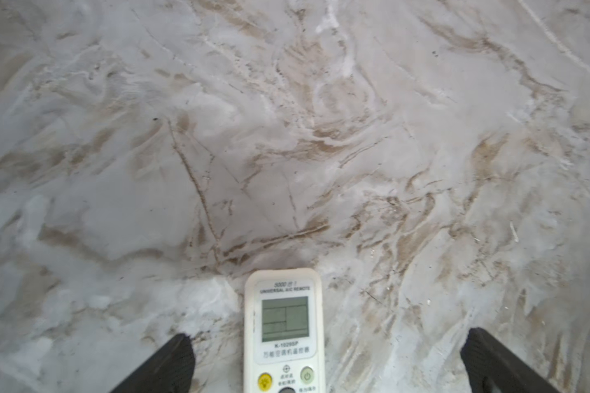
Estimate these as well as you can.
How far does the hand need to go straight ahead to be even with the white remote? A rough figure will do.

5 cm

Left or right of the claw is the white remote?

Left

